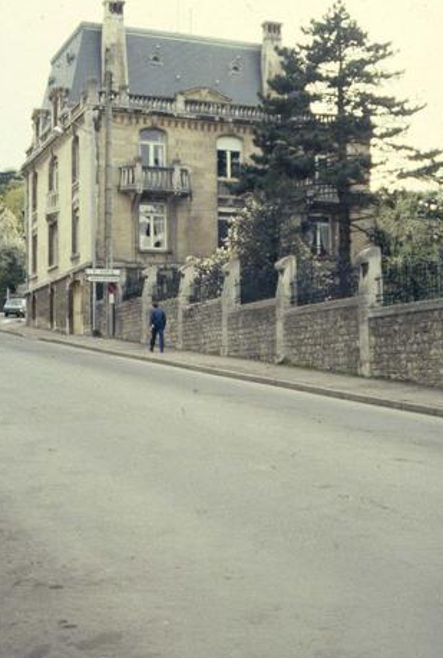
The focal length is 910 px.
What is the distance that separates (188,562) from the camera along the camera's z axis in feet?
18.7

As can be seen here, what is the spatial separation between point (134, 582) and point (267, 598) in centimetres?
80

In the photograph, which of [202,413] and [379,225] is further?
[379,225]

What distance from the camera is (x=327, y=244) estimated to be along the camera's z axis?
4667 cm

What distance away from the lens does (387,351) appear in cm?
2151

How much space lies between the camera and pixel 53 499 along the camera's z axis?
7261mm

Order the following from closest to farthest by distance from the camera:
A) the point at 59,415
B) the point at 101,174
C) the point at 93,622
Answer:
1. the point at 93,622
2. the point at 59,415
3. the point at 101,174

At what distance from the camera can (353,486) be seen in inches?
337

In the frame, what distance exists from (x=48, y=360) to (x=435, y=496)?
16015mm

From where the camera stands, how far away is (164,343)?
113ft

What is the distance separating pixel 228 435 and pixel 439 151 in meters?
24.8

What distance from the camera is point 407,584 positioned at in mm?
5516

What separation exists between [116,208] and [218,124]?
23.2 ft

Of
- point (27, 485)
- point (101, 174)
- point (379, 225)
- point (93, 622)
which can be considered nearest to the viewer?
point (93, 622)

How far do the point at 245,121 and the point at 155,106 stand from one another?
481 centimetres

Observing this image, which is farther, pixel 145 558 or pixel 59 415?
pixel 59 415

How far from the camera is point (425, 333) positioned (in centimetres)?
2006

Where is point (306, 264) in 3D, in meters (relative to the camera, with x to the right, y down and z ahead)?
(2.98, -2.27, 32.02)

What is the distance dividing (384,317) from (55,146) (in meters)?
24.6

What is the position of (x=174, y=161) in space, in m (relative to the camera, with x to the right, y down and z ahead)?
(-2.35, -8.34, 45.24)

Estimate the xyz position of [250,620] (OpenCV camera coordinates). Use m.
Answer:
(0.15, 1.51, 4.72)

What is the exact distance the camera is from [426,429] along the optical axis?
538 inches
